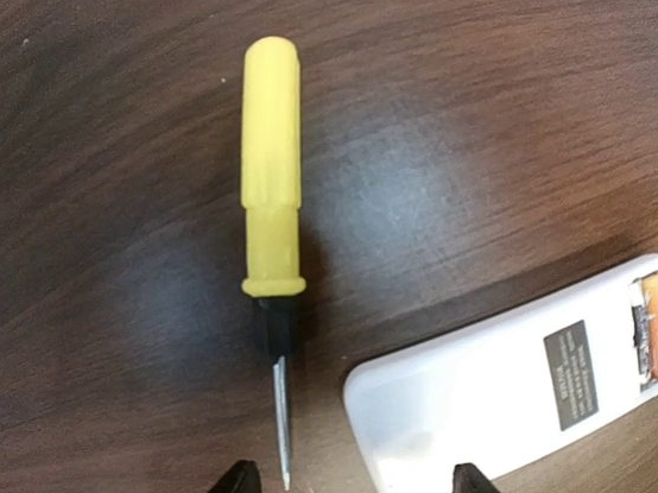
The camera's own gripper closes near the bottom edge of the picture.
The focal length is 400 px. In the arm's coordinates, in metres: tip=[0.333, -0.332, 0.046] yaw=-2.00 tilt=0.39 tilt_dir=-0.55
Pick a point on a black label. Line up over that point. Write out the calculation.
Black label: pixel (569, 358)
Where the gripper would land: (352, 443)
Error right in the image ≈ 0.071 m
Error up in the image ≈ 0.026 m
Image right, in the arm's axes = (cos(yaw), sin(yaw)) = (cos(-2.00), sin(-2.00)) = (-0.416, -0.909)
Image up, in the arm's axes = (-sin(yaw), cos(yaw)) = (0.909, -0.416)
Move = error right × image right + error up × image up = 0.071 × (-0.416, -0.909) + 0.026 × (0.909, -0.416) = (-0.006, -0.075) m
Goal = tip + move = (0.333, -0.332) + (-0.006, -0.075) = (0.327, -0.407) m
Length of the move = √((-0.006)² + (-0.075)²) = 0.075 m
Lined up before the move (within 0.02 m)? 0.075 ≥ 0.02, so no
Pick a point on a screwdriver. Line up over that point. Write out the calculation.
Screwdriver: pixel (271, 136)
Where the gripper would land: (352, 443)
Error right in the image ≈ -0.024 m
Error up in the image ≈ 0.093 m
Image right, in the arm's axes = (cos(yaw), sin(yaw)) = (cos(-2.00), sin(-2.00)) = (-0.416, -0.909)
Image up, in the arm's axes = (-sin(yaw), cos(yaw)) = (0.909, -0.416)
Move = error right × image right + error up × image up = -0.024 × (-0.416, -0.909) + 0.093 × (0.909, -0.416) = (0.095, -0.017) m
Goal = tip + move = (0.333, -0.332) + (0.095, -0.017) = (0.428, -0.349) m
Length of the move = √(0.095² + (-0.017)²) = 0.097 m
Lined up before the move (within 0.02 m)? 0.097 ≥ 0.02, so no
